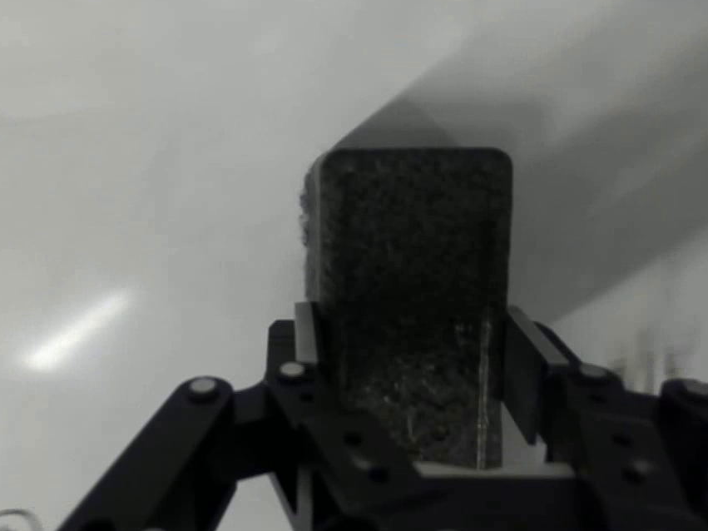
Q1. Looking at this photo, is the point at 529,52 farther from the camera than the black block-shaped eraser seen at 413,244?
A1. yes

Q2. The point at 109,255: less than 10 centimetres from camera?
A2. no

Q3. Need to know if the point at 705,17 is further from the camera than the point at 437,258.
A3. yes

